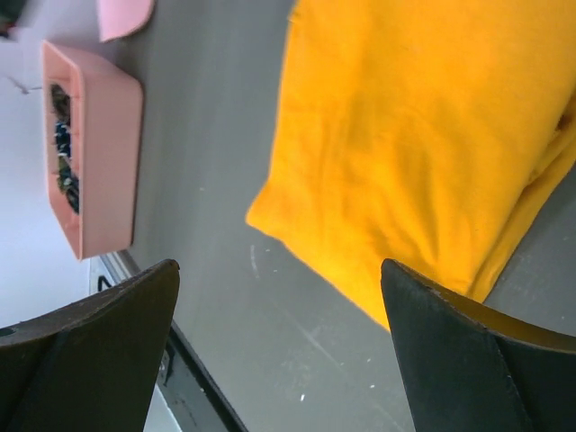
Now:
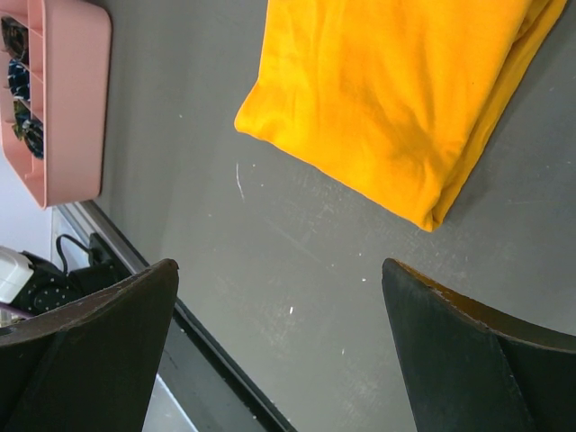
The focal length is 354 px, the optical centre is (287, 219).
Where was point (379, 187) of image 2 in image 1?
[382, 314]
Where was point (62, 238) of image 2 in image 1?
[98, 277]
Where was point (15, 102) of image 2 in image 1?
[60, 157]
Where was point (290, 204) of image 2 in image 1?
[301, 295]
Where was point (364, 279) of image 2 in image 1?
[373, 385]
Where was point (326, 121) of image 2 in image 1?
[330, 242]
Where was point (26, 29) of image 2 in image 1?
[69, 97]
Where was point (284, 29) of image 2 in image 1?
[293, 139]
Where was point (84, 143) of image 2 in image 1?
[116, 201]
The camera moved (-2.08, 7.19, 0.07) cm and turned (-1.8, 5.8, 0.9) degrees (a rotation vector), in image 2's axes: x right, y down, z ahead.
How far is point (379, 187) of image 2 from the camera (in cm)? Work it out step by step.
Same point in image 1: (382, 314)
Lens distortion: small
With the camera's turn undone = (382, 314) rotated by (1.8, -5.8, -0.9) degrees = (345, 299)
Parallax in y = 299 - 187 = 112 px
Pixels from centre = 299 - 219 = 80 px
Depth = (focal length * move down - pixels from centre * move ahead) / parallax = (354 * 7.19 - 80 * 0.07) / 112 = (2545.26 - 5.6) / 112 = 2539.66 / 112 = 22.7 cm
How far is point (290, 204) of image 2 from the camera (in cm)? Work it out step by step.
Same point in image 1: (301, 295)
Lens distortion: small
With the camera's turn undone = (301, 295) rotated by (1.8, -5.8, -0.9) degrees = (266, 284)
Parallax in y = 284 - 204 = 80 px
Pixels from centre = 284 - 219 = 65 px
Depth = (focal length * move down - pixels from centre * move ahead) / parallax = (354 * 7.19 - 65 * 0.07) / 80 = (2545.26 - 4.55) / 80 = 2540.71 / 80 = 31.8 cm
